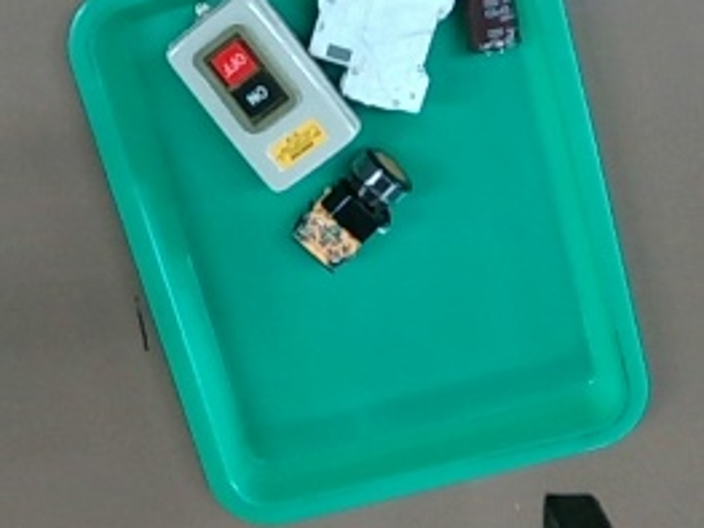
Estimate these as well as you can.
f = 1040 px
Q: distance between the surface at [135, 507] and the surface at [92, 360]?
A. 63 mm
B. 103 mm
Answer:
B
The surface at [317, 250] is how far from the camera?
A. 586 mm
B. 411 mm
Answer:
A
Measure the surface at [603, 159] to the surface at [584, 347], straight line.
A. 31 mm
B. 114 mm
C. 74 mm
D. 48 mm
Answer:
B
